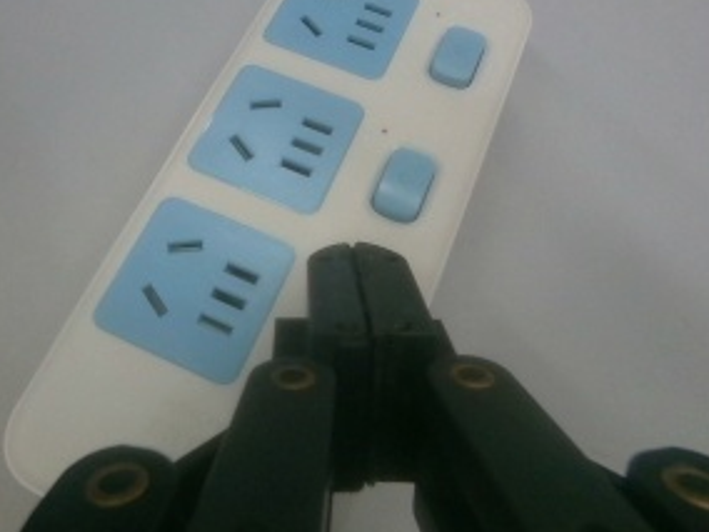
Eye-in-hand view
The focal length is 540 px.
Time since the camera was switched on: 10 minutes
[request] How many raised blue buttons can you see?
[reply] Two
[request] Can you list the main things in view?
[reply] A white and blue power strip, a black gripper, and a plain grey surface
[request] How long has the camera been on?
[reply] The camera has been on for 10 minutes.
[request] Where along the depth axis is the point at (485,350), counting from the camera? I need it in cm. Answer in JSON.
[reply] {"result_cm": 15.1}
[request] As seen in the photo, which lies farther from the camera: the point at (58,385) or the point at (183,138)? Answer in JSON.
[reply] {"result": "point at (183,138)"}
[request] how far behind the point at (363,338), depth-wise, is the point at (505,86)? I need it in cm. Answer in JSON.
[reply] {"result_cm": 6.9}
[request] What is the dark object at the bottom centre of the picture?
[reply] It is a black gripper with its jaws closed together.
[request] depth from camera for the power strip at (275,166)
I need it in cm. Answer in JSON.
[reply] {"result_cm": 13.0}
